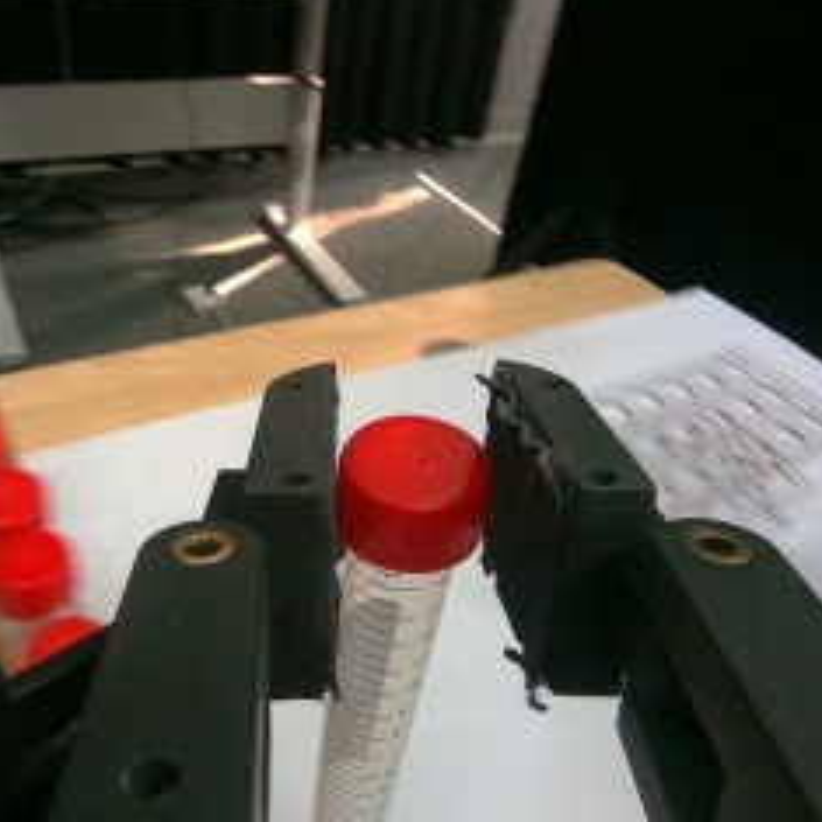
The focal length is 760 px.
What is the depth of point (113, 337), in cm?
152.5
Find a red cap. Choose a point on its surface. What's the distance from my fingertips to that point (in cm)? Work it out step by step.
Where the fingertips would meet: pixel (407, 454), depth: about 11.4 cm
Red cap: pixel (411, 466), depth: about 9.4 cm
Forward = object depth - fingertip depth = 9.4 - 11.4 = -2.0 cm
Right of the fingertips: about -0.1 cm
Down from the fingertips: about 0.0 cm
Straight-line distance = sqrt(forward^2 + right^2 + down^2) = sqrt((-2.0)^2 + (-0.1)^2 + 0.0^2) = 2.0 cm
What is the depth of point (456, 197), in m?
2.290
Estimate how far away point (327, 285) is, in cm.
175.1
